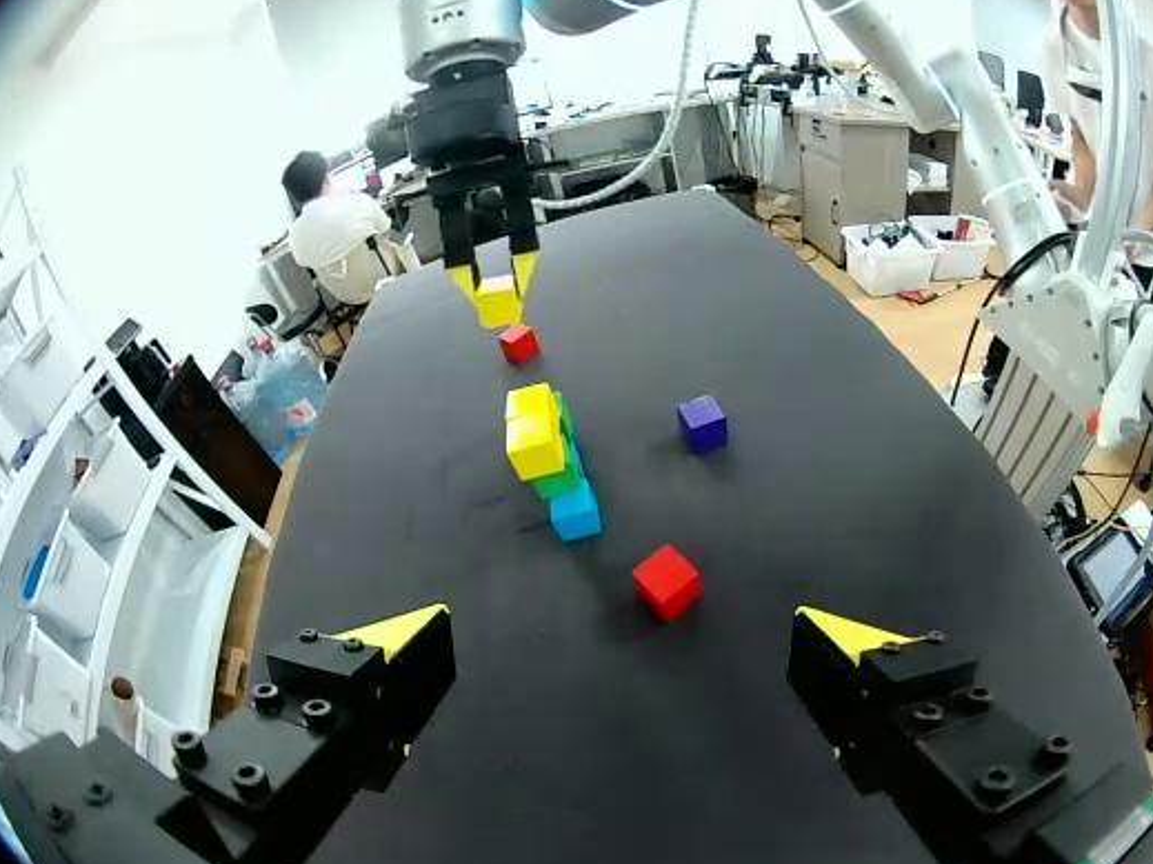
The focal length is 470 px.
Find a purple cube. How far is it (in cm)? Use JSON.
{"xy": [703, 423], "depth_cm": 35.5}
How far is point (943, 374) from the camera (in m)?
1.379
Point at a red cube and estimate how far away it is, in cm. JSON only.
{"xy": [669, 583], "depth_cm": 27.2}
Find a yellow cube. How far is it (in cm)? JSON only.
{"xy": [496, 298], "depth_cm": 33.7}
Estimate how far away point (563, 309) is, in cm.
57.7
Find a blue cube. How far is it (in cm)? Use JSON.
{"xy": [576, 516], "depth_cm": 32.2}
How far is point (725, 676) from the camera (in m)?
0.252
